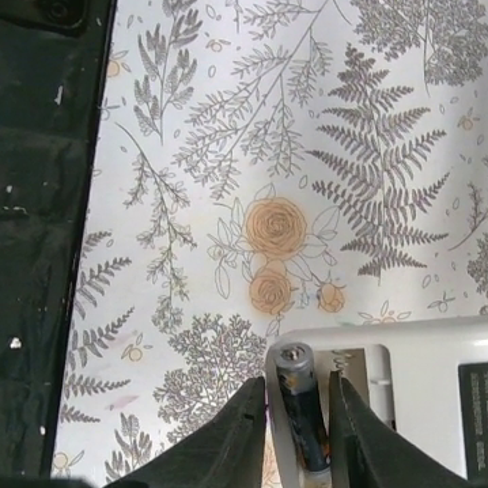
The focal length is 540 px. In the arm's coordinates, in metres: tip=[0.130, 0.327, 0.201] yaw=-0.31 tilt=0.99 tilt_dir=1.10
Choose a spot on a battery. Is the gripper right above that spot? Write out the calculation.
Battery: at (294, 358)
Going straight down, the gripper lands at: (297, 388)
Offset right in the image ≈ -0.004 m
Offset up in the image ≈ 0.008 m
Image right, in the arm's axes = (cos(yaw), sin(yaw)) = (cos(-0.31), sin(-0.31)) = (0.952, -0.305)
Image up, in the arm's axes = (-sin(yaw), cos(yaw)) = (0.305, 0.952)
Move = offset right × image right + offset up × image up = -0.004 × (0.952, -0.305) + 0.008 × (0.305, 0.952) = (-0.001, 0.009) m
Goal = tip + move = (0.130, 0.327) + (-0.001, 0.009) = (0.129, 0.336) m
Distance to move = √((-0.001)² + 0.009²) = 0.009 m
Lined up (within 0.02 m)? 0.009 < 0.02, so yes
